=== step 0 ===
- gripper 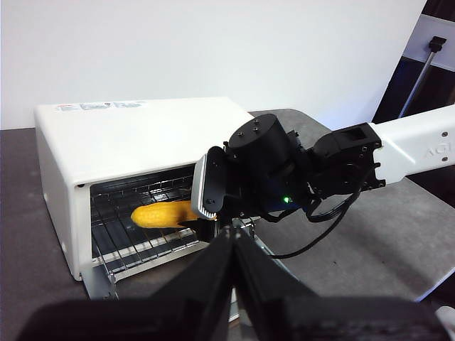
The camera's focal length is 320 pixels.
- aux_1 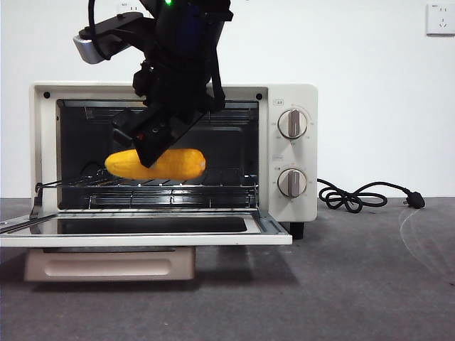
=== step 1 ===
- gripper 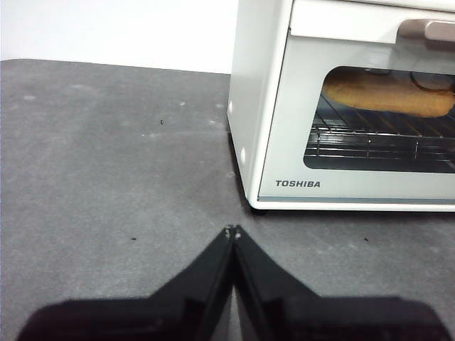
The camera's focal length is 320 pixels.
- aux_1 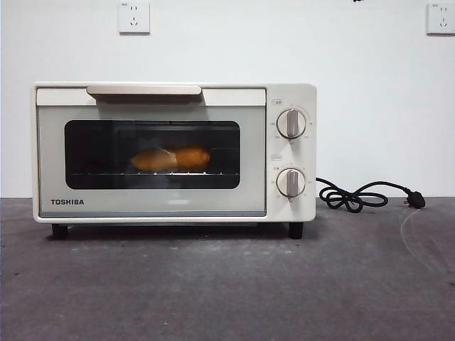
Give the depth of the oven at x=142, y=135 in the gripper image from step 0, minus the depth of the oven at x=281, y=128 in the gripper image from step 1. 22.2 cm.
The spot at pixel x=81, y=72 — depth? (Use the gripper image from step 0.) 77.7 cm.
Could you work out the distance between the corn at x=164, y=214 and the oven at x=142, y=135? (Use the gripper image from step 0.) 13.0 cm.
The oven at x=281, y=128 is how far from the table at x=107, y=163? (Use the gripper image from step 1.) 21.8 cm.
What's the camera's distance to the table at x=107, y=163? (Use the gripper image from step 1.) 37.0 cm.
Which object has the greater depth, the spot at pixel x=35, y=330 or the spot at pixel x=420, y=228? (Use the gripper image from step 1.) The spot at pixel x=420, y=228.
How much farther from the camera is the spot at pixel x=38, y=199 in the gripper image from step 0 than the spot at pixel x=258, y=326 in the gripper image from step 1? 52.5 cm.
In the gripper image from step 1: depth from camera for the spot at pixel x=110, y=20 63.8 cm.
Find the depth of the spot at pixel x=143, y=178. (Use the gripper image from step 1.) 35.3 cm.
